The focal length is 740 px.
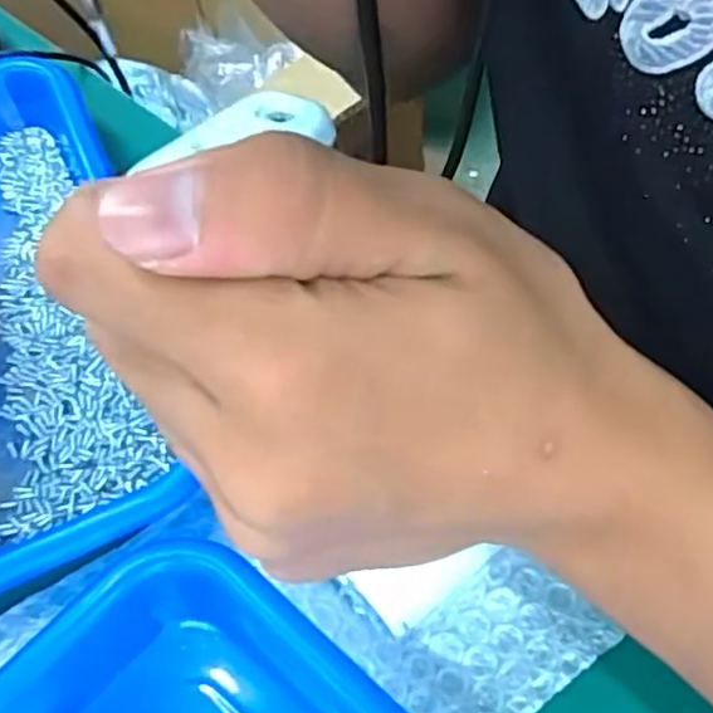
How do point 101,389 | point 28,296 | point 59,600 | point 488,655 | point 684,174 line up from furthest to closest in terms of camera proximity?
point 28,296, point 101,389, point 59,600, point 488,655, point 684,174

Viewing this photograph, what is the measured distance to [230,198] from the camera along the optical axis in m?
0.12

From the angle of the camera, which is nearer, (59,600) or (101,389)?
(59,600)

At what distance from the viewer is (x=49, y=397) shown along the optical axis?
0.28 metres

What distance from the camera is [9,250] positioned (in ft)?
1.07

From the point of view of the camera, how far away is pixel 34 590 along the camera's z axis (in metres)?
0.25

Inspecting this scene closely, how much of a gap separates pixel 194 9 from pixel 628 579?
1.08 metres

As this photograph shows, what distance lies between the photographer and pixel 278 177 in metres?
0.12

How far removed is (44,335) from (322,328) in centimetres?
21.4

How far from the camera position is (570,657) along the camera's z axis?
0.22 metres

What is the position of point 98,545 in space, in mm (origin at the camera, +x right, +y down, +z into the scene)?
(-87, 64, 251)

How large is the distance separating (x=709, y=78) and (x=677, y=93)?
1.2 centimetres

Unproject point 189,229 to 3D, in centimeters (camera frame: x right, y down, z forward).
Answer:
(-2.5, -1.9, 11.7)

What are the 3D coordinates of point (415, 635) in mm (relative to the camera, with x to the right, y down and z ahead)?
(19, 90, 227)

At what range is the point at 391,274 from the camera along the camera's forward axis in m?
0.13

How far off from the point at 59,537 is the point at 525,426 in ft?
0.59

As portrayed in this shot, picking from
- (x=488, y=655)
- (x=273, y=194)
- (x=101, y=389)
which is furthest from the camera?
(x=101, y=389)

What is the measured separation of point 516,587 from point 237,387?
14.8cm

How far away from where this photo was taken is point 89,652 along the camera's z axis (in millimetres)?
222

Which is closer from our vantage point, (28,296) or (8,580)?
(8,580)

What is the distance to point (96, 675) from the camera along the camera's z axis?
220 mm

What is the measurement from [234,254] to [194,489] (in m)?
0.15

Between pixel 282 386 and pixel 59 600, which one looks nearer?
pixel 282 386
